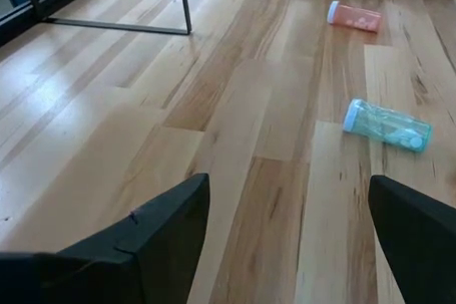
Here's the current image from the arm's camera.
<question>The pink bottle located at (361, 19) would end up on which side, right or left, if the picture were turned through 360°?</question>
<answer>right</answer>
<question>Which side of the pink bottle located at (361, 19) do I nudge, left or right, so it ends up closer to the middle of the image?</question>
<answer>right</answer>
